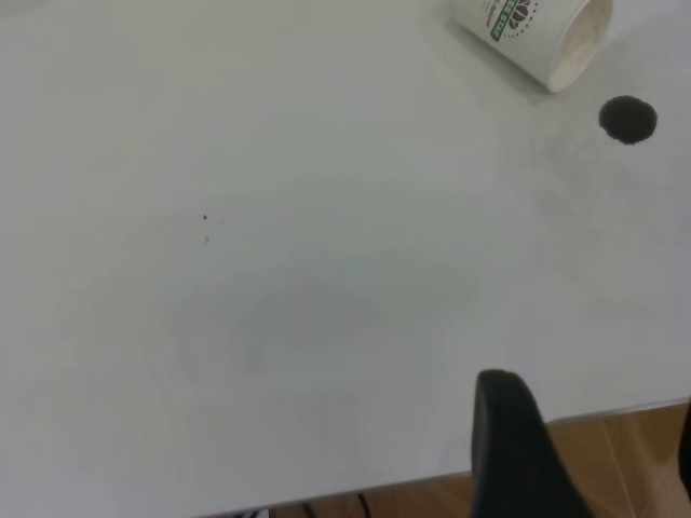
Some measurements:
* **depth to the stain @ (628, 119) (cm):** 58.8
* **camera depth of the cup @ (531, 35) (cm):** 55.2
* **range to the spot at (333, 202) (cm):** 56.2
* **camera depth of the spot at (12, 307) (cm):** 52.9
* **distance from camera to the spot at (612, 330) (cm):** 50.6
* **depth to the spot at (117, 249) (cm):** 54.8
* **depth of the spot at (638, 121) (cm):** 58.7
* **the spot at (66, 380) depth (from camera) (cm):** 50.2
